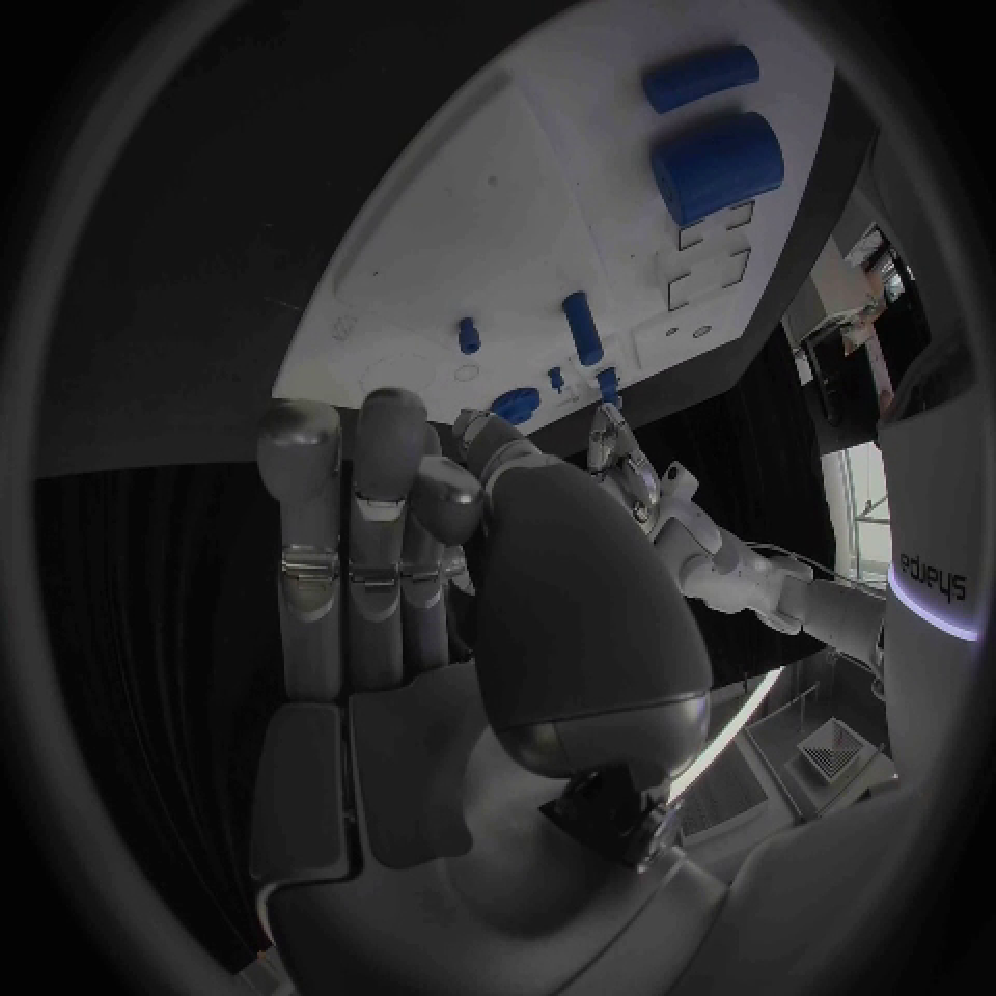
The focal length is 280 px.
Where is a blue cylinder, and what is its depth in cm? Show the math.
Location: (579, 316)
Edge pixels: (572, 296), (593, 363)
Apparent span = √((593 - 572)² + (363 - 296)²) = 70 px
Actual span ≈ 3.8 cm
Depth = focal length · actual span / apparent span = 280 · 3.8 / 70 = 15.2 cm
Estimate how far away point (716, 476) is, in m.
1.28
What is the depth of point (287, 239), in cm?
8.5
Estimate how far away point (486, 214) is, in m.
0.10
